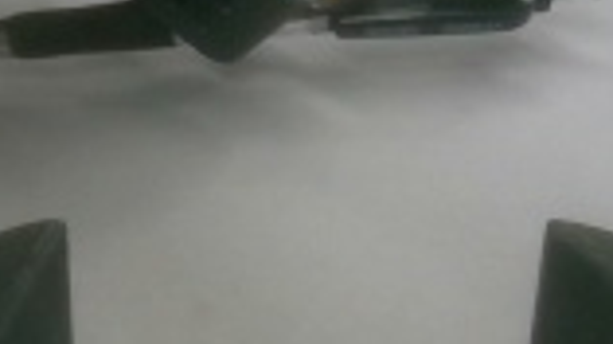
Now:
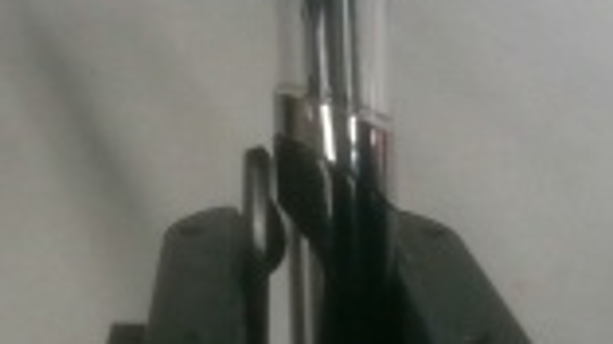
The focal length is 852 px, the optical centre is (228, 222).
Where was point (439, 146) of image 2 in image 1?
[116, 211]
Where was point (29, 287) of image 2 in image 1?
out of view
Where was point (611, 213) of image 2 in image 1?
[265, 226]
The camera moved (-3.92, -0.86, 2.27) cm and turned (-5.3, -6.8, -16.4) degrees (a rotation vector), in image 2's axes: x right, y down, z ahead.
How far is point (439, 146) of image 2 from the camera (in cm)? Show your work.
Same point in image 1: (116, 211)
Lens distortion: small
Corrected for the turn = (116, 211) rotated by (5.3, 6.8, 16.4) degrees = (235, 116)
Disparity in x = 235 - 439 = -204 px
Pixels from centre = 235 - 228 = 7 px
Depth = (focal length * move right - pixels from centre * move ahead) / disparity = (852 * (-3.92) - 7 * 2.27) / (-204) = (-3339.84 - 15.89) / (-204) = -3355.73 / (-204) = 16.4 cm
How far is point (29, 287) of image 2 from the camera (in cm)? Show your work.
Same point in image 1: out of view, so can't triangulate
Depth by eye ≈ 14.6 cm
